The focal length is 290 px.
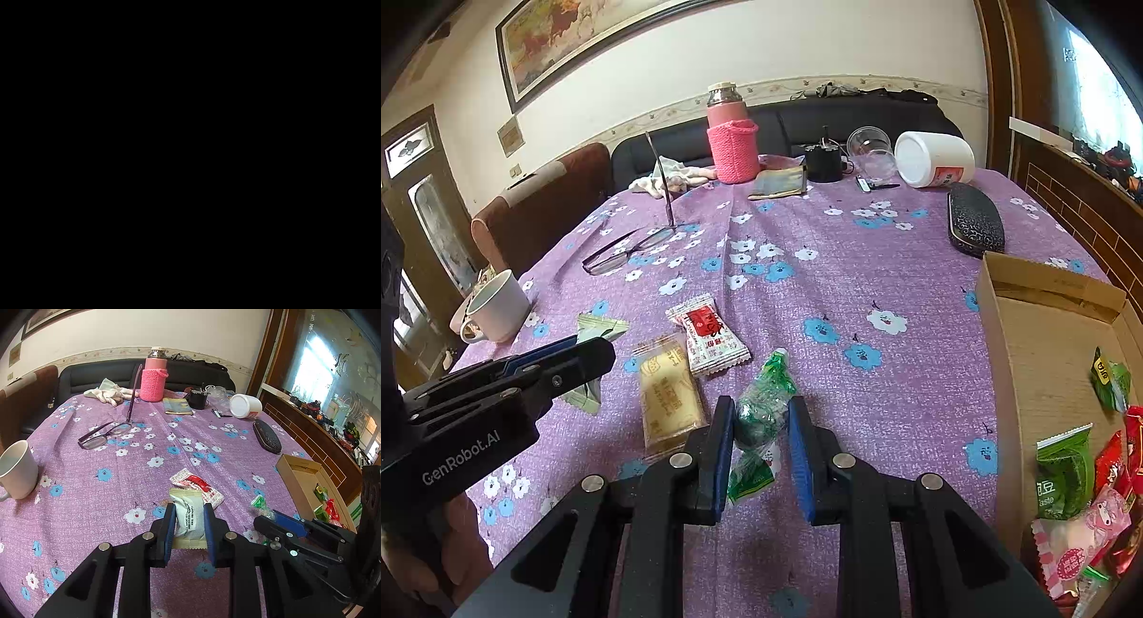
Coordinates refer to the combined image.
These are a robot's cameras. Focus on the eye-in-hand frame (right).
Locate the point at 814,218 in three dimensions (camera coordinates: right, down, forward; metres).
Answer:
(0.065, -0.123, 0.310)

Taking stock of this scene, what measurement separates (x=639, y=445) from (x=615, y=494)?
10.2 centimetres

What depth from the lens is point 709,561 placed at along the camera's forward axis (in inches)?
4.20

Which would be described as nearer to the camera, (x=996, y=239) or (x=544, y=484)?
(x=544, y=484)

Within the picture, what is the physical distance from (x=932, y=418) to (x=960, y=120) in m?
1.76

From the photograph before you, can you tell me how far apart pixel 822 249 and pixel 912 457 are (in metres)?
0.20

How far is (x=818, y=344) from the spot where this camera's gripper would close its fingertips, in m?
0.07

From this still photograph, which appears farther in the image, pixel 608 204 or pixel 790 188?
pixel 608 204

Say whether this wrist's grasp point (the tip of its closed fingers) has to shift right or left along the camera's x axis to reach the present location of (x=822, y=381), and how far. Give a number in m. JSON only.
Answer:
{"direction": "right", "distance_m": 0.037}

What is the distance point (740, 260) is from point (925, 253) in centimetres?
17.6

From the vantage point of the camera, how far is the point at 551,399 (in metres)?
0.10

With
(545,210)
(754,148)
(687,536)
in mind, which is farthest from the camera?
(545,210)

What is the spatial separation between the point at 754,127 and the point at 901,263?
1.176 feet

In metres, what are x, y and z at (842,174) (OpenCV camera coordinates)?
(0.136, -0.248, 0.410)

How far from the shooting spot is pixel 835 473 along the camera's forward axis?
7.4cm

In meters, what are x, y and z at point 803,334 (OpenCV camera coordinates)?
(0.030, 0.004, 0.193)

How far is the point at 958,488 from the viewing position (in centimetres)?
10.5

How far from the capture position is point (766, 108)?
3.652 ft

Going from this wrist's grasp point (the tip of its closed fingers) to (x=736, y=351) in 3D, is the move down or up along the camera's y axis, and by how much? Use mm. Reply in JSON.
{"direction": "up", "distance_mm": 21}

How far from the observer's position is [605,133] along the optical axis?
4.482ft

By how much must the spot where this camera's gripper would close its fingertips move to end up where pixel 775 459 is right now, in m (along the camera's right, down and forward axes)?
(0.008, 0.030, 0.009)

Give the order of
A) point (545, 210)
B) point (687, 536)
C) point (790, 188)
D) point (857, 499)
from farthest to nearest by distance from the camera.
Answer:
point (545, 210) → point (790, 188) → point (687, 536) → point (857, 499)

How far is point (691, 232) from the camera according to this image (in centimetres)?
35.1

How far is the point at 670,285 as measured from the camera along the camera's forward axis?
0.27m

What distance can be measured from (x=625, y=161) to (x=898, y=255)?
5.327 ft

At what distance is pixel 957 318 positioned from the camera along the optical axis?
17.8cm

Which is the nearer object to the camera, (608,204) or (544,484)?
(544,484)
